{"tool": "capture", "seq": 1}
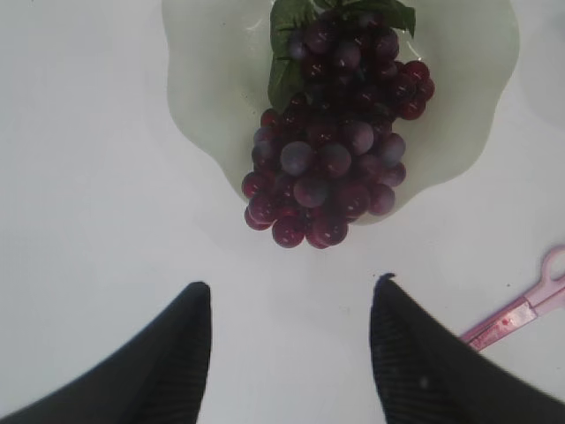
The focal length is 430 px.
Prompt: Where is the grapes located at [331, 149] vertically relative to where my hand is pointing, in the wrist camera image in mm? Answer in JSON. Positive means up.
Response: {"up_mm": 15}

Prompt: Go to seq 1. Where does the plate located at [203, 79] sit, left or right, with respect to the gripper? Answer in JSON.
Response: {"estimate": "left"}

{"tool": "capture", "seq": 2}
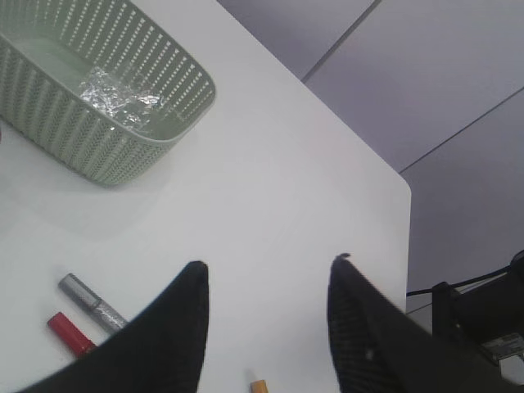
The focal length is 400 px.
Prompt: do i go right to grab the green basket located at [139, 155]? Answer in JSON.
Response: {"estimate": false}

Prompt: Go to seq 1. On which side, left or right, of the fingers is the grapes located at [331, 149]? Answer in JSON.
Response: {"estimate": "right"}

